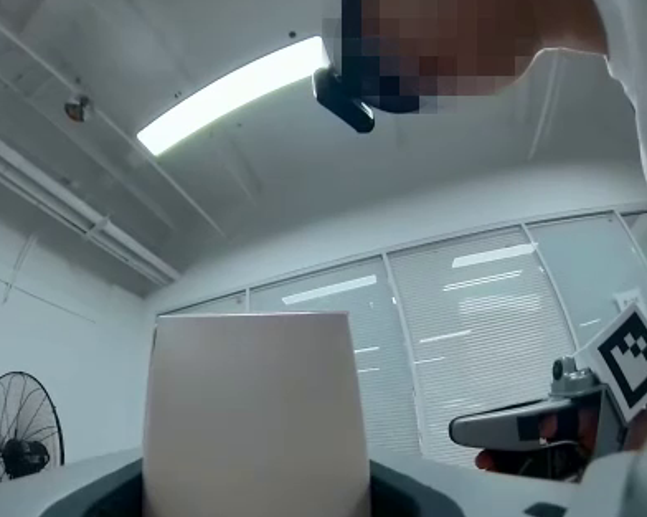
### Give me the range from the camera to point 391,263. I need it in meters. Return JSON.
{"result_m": 1.973}

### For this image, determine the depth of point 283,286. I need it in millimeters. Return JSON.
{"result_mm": 2077}

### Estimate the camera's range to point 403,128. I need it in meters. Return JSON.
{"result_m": 2.646}

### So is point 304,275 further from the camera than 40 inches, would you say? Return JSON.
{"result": true}

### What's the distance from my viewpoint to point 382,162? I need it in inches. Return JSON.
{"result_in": 105.6}

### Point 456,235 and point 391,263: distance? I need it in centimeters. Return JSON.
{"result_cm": 55.8}

